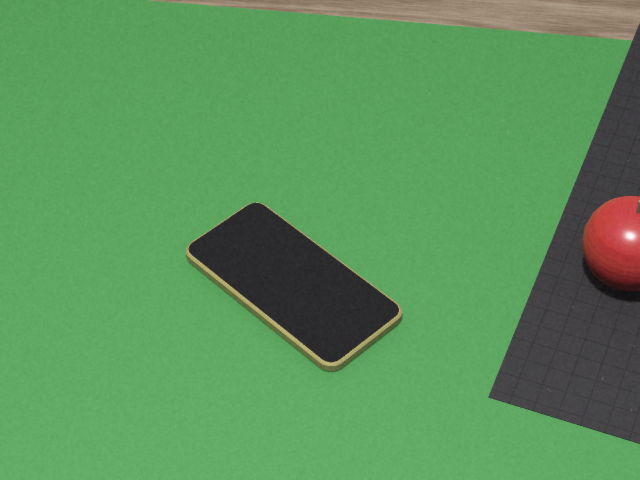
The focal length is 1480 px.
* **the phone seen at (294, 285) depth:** 99.6 cm
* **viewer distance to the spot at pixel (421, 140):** 110.5 cm
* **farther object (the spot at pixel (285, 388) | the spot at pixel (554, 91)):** the spot at pixel (554, 91)
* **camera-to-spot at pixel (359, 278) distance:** 100.0 cm
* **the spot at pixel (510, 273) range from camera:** 101.3 cm
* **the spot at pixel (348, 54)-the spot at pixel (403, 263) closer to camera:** the spot at pixel (403, 263)
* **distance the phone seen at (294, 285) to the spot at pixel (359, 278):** 4.4 cm
